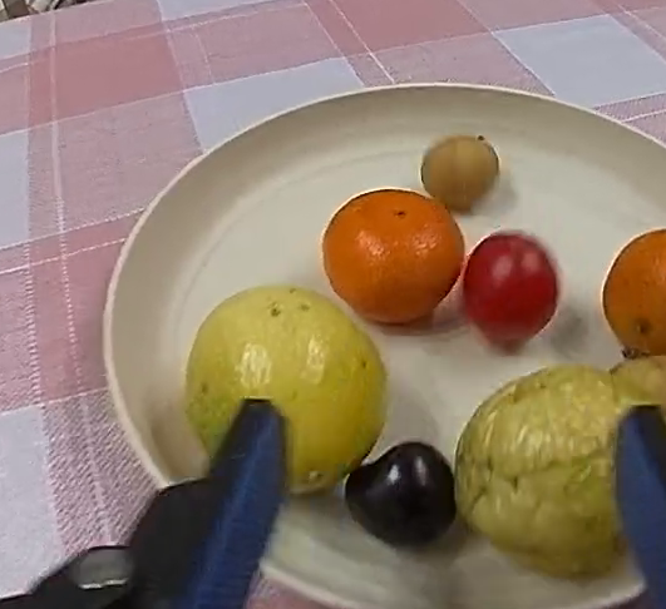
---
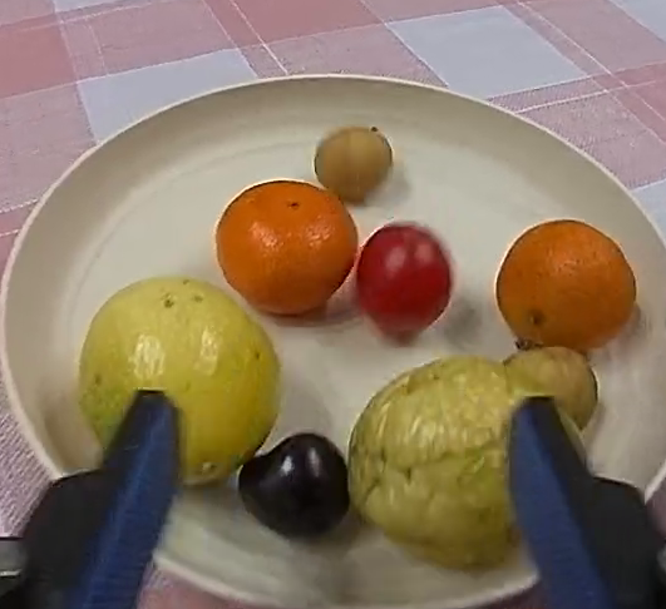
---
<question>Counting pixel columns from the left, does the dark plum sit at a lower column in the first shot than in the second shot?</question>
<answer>no</answer>
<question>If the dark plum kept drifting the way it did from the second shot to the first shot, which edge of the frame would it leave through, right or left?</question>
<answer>right</answer>
